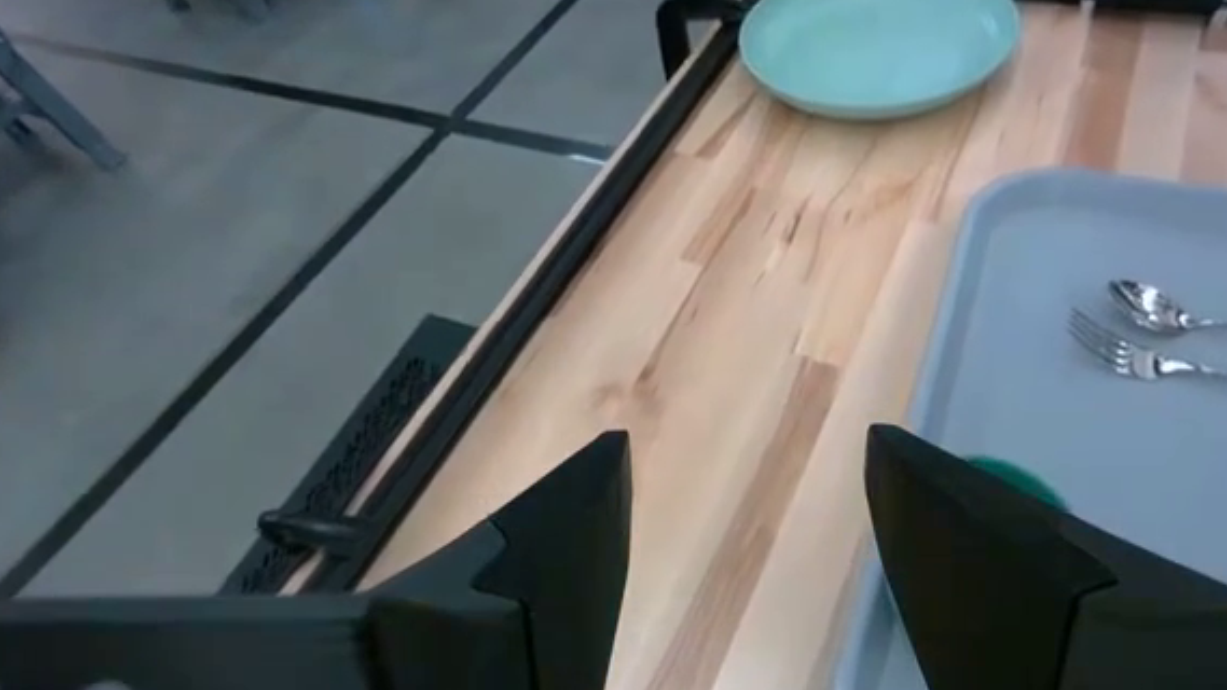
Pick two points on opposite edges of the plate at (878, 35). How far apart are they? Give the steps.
Actual size ≈ 25.0 cm
Opposite edges: (740, 38), (1016, 38)
Apparent size = 1016 − 740 = 276 px
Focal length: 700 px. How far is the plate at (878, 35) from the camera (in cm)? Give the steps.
Distance from the camera = focal length × actual size ÷ apparent size = 700 × 25.0 ÷ 276 = 63.4 cm
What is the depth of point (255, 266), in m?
2.09
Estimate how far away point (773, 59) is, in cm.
68.0
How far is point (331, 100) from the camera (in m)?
2.63
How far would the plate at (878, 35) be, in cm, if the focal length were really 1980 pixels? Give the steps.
Distance from the camera = focal length × actual size ÷ apparent size = 1980 × 25.0 ÷ 276 = 179.3 cm
